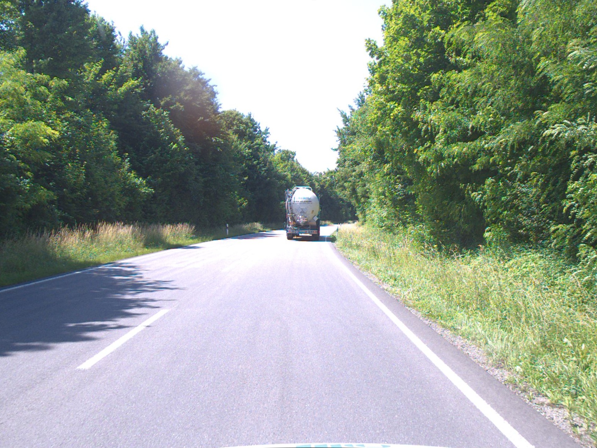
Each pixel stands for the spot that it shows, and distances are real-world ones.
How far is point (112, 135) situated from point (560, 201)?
105ft

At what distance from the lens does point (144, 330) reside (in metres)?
8.38

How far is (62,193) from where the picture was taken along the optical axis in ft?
89.1

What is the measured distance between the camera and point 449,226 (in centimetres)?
2392

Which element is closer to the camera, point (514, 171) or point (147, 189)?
point (514, 171)

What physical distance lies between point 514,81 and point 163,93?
40.6 meters

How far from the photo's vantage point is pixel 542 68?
503 inches

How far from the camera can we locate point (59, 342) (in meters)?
7.65

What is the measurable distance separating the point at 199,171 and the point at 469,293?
4468cm

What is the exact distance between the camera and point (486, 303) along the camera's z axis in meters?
10.4

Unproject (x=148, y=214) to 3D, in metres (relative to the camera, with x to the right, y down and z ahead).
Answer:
(-10.16, -0.59, 41.08)

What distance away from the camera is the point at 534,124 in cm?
1259

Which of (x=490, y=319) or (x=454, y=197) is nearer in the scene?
(x=490, y=319)

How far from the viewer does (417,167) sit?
21.2 meters

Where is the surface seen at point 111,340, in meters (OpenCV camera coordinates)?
(-2.37, 1.40, 7.70)

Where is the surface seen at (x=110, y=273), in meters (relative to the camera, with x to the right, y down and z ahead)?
(-5.28, 1.31, 17.05)

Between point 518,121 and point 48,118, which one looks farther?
point 48,118

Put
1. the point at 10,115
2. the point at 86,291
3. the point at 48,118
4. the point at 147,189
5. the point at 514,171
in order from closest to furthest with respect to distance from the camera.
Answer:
the point at 86,291
the point at 514,171
the point at 10,115
the point at 48,118
the point at 147,189

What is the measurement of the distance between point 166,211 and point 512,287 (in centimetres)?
3717

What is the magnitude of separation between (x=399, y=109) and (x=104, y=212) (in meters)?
18.7

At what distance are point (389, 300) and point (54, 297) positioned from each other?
6543 millimetres

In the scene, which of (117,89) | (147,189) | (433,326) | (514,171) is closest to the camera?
(433,326)

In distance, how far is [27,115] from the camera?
26.3 meters
